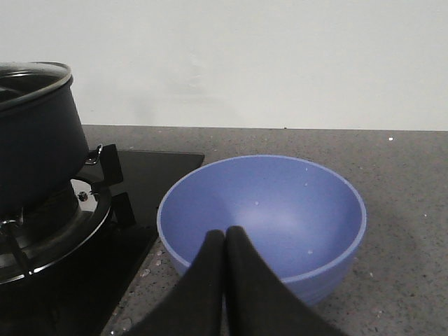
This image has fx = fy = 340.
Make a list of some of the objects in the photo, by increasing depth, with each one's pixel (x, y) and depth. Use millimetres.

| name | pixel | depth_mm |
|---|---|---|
| black cooking pot | [43, 145] | 285 |
| blue bowl | [306, 222] | 302 |
| black gas stove | [68, 259] | 311 |

